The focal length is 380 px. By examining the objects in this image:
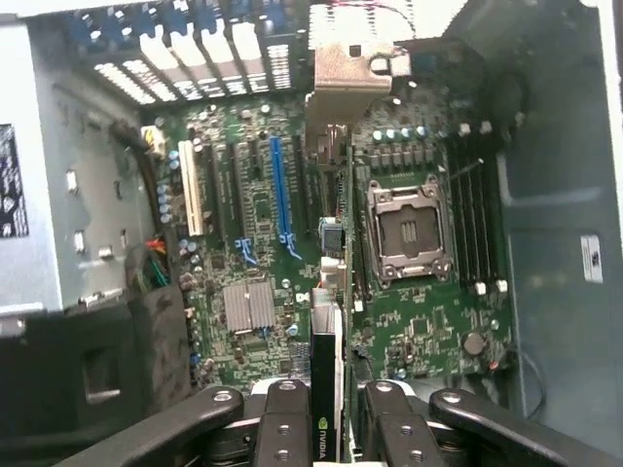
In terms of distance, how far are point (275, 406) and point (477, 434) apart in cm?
4.9

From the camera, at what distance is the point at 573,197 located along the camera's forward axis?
0.882ft

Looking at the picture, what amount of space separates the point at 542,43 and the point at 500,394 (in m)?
0.319

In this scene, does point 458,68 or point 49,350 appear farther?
point 458,68

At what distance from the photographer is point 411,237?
36.3 centimetres

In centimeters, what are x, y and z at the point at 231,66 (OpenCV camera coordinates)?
(-6.1, -13.2, 29.4)

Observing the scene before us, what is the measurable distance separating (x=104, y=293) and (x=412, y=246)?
259mm

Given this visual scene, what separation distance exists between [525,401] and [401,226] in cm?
20.2

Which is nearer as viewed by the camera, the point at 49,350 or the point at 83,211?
the point at 49,350

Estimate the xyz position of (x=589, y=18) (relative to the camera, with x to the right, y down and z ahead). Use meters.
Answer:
(0.168, -0.132, 0.229)

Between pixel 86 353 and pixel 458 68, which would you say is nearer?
pixel 86 353

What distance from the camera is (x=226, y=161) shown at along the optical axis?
35.9 cm

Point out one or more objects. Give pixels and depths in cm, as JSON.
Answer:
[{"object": "graphics card", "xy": [328, 336], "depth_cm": 12.8}, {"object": "square chip holder", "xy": [409, 229], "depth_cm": 36.3}, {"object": "big green board", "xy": [254, 204], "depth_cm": 36.1}]

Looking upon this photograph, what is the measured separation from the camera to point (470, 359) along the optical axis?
36.9cm

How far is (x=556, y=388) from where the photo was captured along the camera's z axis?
1.022 feet

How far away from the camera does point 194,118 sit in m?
0.359

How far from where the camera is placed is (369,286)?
0.364 metres

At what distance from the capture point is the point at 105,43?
0.808 ft
